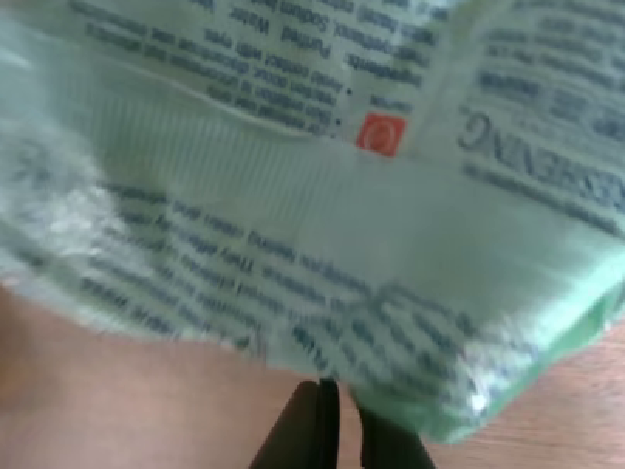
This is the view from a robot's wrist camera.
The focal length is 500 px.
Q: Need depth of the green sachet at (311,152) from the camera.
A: 9.0 centimeters
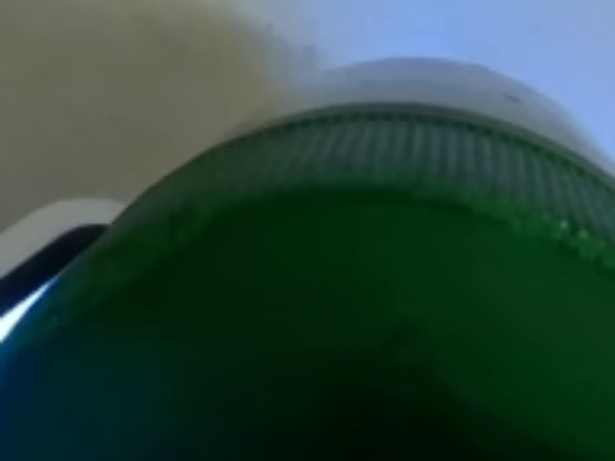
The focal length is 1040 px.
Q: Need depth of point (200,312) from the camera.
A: 6.9 centimeters
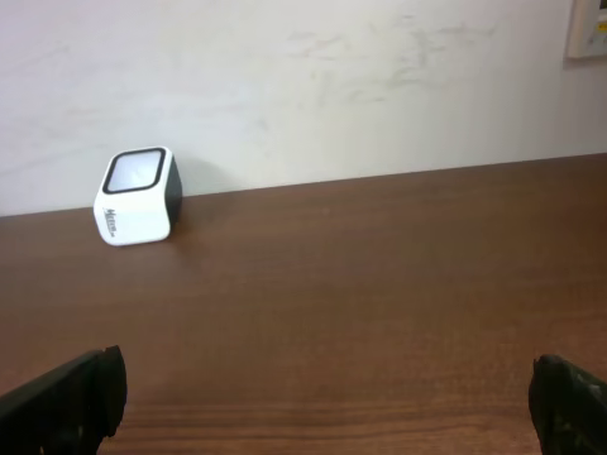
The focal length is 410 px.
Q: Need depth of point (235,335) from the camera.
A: 36.2 centimeters
